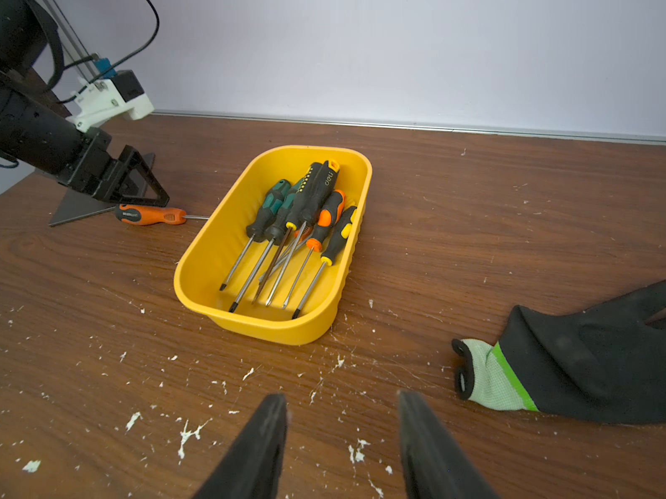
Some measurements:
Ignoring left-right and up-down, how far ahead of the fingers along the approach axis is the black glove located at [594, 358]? About 0.110 metres.
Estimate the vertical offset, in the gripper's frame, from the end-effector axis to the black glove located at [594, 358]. Down by 0.090 metres.
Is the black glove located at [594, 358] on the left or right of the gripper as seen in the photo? Right.
